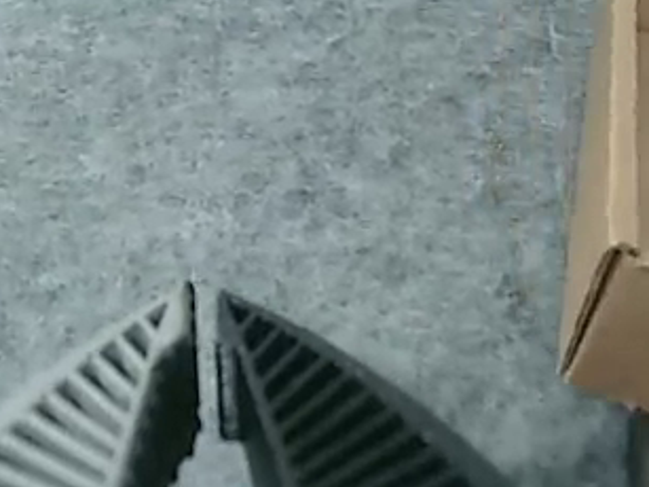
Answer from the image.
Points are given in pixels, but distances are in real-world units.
The straight-line distance between the spot at pixel x=275, y=223 and the spot at pixel x=277, y=77 is 5 cm.
Comparing how far the spot at pixel x=434, y=449 and the spot at pixel x=364, y=269 are from the camera, the farther is the spot at pixel x=364, y=269.
The camera's distance to the spot at pixel x=275, y=223 comes out to 23 cm.
The spot at pixel x=516, y=134 is at a depth of 26 cm.
The depth of the spot at pixel x=277, y=77 is 27 cm.
